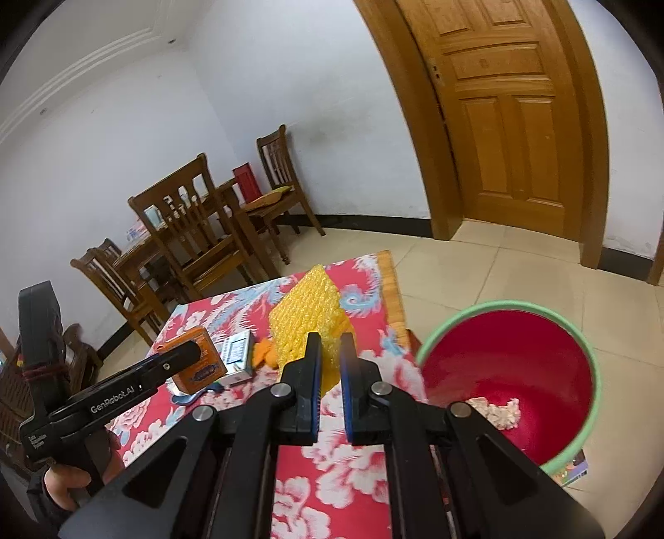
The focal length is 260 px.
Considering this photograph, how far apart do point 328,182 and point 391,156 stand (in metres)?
0.596

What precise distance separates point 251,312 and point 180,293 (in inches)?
50.00

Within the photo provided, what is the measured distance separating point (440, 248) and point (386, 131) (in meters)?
0.709

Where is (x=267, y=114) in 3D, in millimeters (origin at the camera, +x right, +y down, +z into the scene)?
(-489, -1276, 1695)

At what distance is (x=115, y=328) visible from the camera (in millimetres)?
1954

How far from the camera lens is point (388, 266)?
42.7 cm

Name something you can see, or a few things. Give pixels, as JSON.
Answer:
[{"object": "yellow foam fruit net", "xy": [305, 319]}]

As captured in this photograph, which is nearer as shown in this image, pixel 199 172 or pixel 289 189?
pixel 199 172

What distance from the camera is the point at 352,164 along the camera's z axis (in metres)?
1.516

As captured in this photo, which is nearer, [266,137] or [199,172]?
[199,172]

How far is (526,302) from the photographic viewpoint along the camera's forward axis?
269 millimetres

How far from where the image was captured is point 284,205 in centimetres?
174.9

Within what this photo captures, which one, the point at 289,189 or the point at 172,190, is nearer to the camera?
the point at 172,190

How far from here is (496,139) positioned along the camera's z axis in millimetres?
977

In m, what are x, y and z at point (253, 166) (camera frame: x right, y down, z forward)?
(-0.752, -1.072, 2.284)

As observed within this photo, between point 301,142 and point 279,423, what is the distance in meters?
1.908

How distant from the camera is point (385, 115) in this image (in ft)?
3.680

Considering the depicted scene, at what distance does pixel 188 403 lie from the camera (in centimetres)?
30.7
